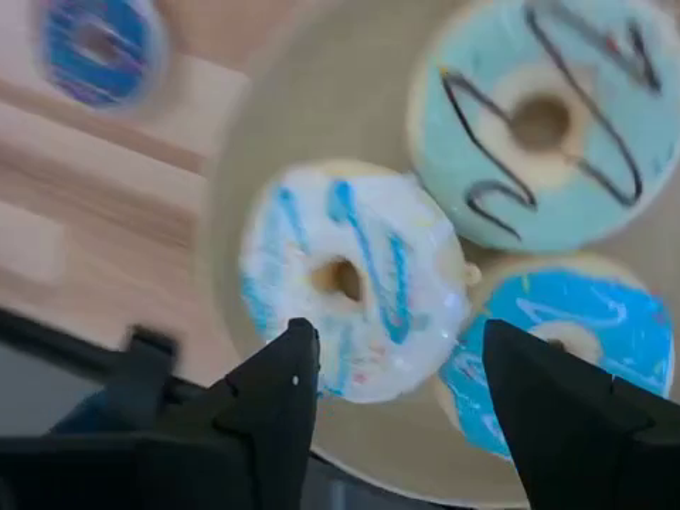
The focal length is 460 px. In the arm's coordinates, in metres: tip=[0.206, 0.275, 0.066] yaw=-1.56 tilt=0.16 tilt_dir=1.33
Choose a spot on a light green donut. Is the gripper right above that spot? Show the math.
Light green donut: at (550, 121)
Going straight down, the gripper lands at: (409, 292)
Offset right in the picture: about 0.041 m
Offset up in the picture: about 0.048 m
Picture right, in the arm's axes = (cos(yaw), sin(yaw)) = (cos(-1.56), sin(-1.56)) = (0.011, -1.000)
Picture up, in the arm's axes = (-sin(yaw), cos(yaw)) = (1.000, 0.011)
Move = offset right * picture right + offset up * picture up = 0.041 * (0.011, -1.000) + 0.048 * (1.000, 0.011) = (0.048, -0.040) m
Target = tip + move = (0.206, 0.275) + (0.048, -0.040) = (0.254, 0.235) m
Distance to move = sqrt(0.048^2 + (-0.040)^2) = 0.062 m
Lined up (within 0.02 m)? 0.062 >= 0.02, so no
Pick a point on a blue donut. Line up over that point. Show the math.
Blue donut: at (626, 332)
Going straight down, the gripper lands at: (409, 292)
Offset right in the picture: about 0.069 m
Offset up in the picture: about -0.017 m
Picture right, in the arm's axes = (cos(yaw), sin(yaw)) = (cos(-1.56), sin(-1.56)) = (0.011, -1.000)
Picture up, in the arm's axes = (-sin(yaw), cos(yaw)) = (1.000, 0.011)
Move = offset right * picture right + offset up * picture up = 0.069 * (0.011, -1.000) + (-0.017) * (1.000, 0.011) = (-0.016, -0.069) m
Target = tip + move = (0.206, 0.275) + (-0.016, -0.069) = (0.190, 0.206) m
Distance to move = sqrt((-0.016)^2 + (-0.069)^2) = 0.071 m
Lined up to begin with (within 0.02 m)? 0.071 >= 0.02, so no
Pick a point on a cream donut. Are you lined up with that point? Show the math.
Cream donut: at (346, 281)
Going straight down, the gripper lands at: (409, 292)
Offset right in the picture: about -0.021 m
Offset up in the picture: about -0.004 m
Picture right, in the arm's axes = (cos(yaw), sin(yaw)) = (cos(-1.56), sin(-1.56)) = (0.011, -1.000)
Picture up, in the arm's axes = (-sin(yaw), cos(yaw)) = (1.000, 0.011)
Move = offset right * picture right + offset up * picture up = -0.021 * (0.011, -1.000) + (-0.004) * (1.000, 0.011) = (-0.004, 0.021) m
Target = tip + move = (0.206, 0.275) + (-0.004, 0.021) = (0.202, 0.296) m
Distance to move = sqrt((-0.004)^2 + 0.021^2) = 0.021 m
Lined up (within 0.02 m)? 0.021 >= 0.02, so no
